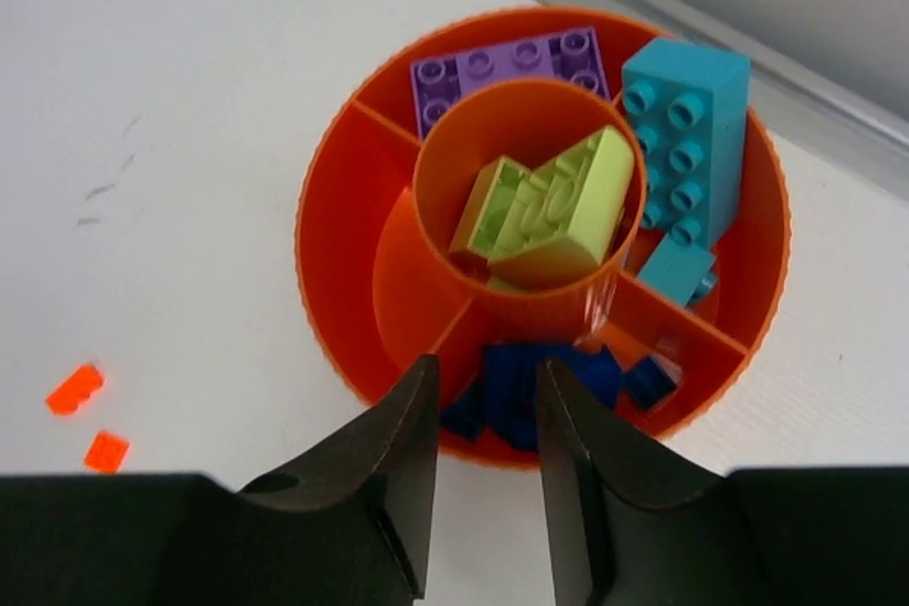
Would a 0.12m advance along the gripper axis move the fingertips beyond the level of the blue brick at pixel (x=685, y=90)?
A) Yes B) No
A
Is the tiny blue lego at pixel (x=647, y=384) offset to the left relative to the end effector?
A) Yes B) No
B
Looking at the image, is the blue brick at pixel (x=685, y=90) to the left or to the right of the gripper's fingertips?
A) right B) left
A
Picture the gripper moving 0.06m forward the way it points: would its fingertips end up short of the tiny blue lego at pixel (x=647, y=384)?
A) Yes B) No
B
